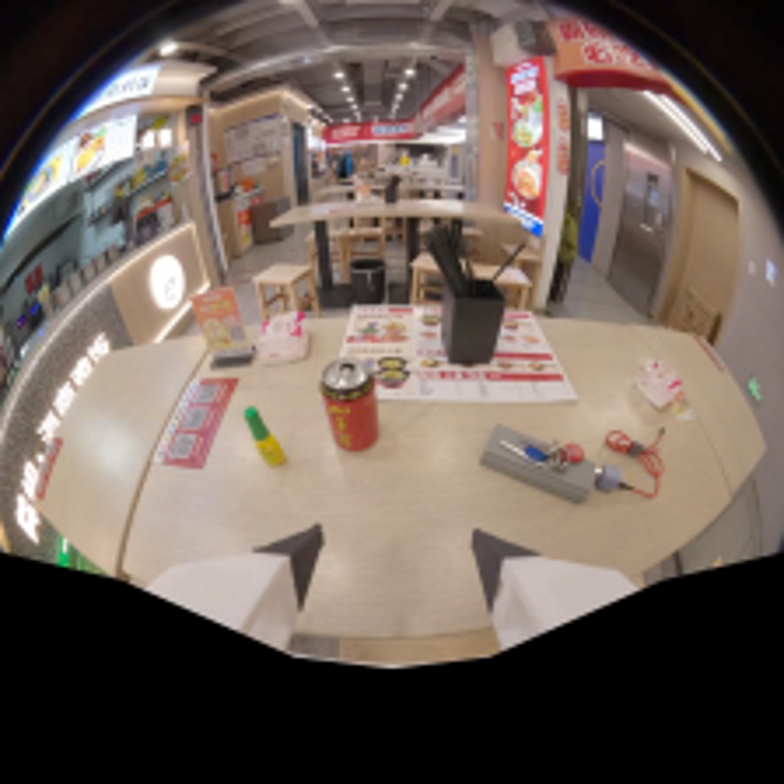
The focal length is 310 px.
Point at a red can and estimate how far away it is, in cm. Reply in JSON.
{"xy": [351, 404], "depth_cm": 33.7}
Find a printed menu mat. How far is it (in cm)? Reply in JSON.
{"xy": [484, 383], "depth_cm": 48.4}
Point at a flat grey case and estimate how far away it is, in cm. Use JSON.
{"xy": [540, 463], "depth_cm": 33.4}
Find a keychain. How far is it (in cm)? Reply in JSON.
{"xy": [572, 453], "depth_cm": 33.5}
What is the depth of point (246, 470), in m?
0.373
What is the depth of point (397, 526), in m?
0.322
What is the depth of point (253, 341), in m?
0.590
